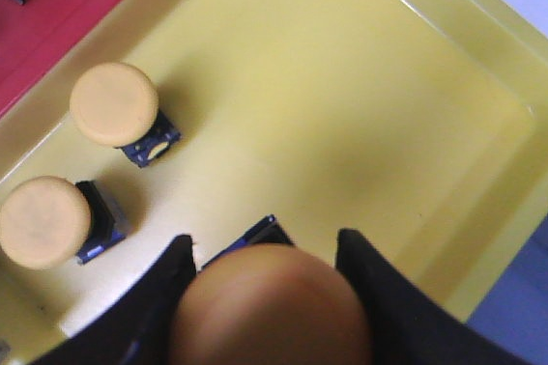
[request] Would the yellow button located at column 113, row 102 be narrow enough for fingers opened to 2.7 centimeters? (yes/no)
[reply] no
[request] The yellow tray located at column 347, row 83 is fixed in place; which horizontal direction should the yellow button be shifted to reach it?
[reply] right
